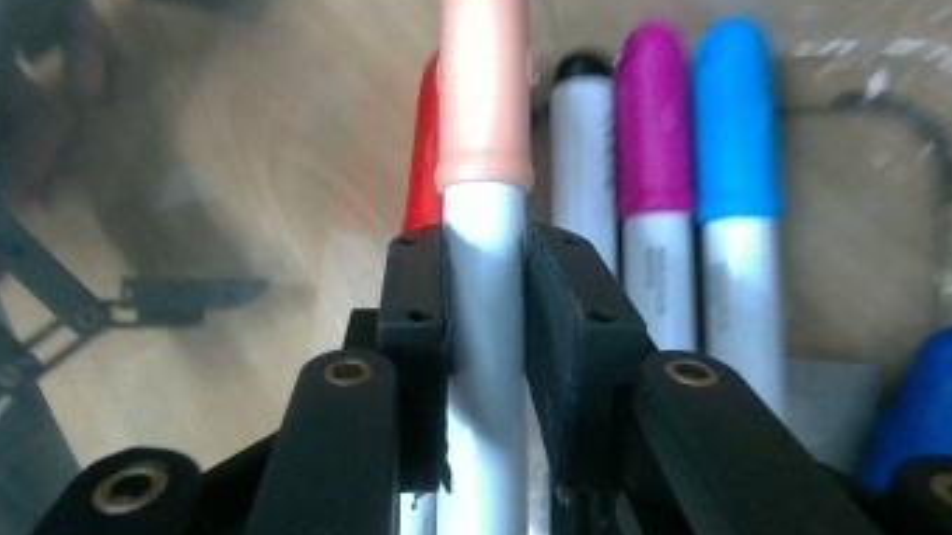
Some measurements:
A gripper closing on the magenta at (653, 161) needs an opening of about 1.6 cm.
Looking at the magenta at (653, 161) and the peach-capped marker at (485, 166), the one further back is the magenta.
